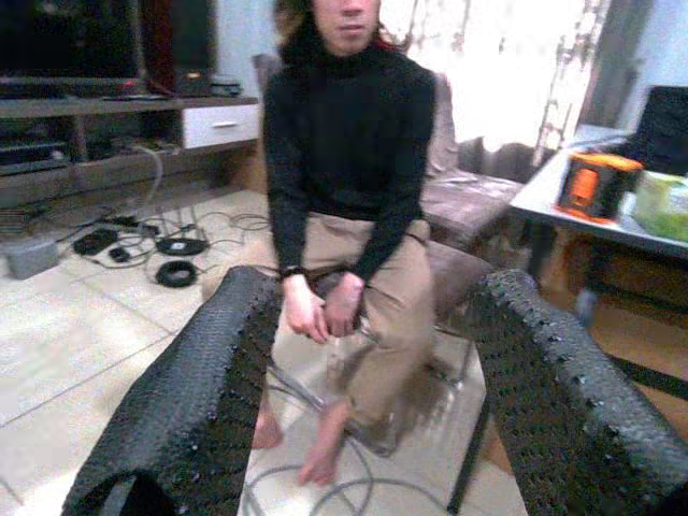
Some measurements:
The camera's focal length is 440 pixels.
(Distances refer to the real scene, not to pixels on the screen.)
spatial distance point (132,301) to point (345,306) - 857 millimeters
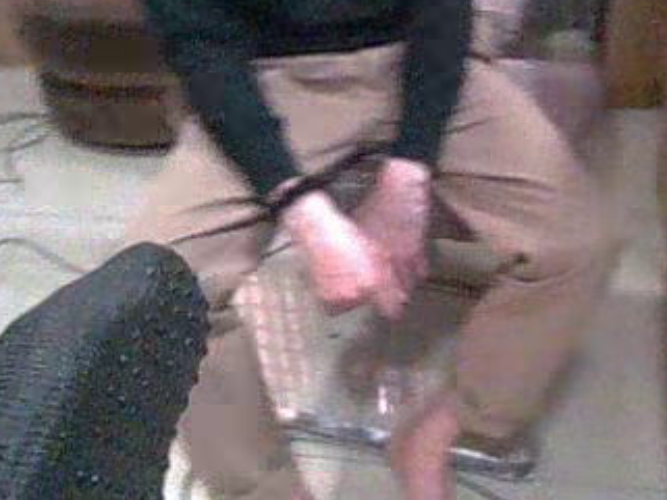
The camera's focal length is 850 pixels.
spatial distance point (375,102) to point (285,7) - 131 millimeters
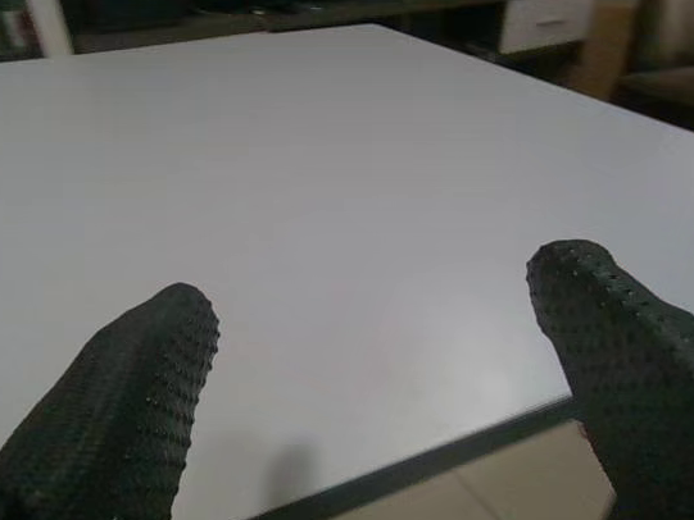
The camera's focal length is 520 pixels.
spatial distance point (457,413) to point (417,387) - 17 millimeters
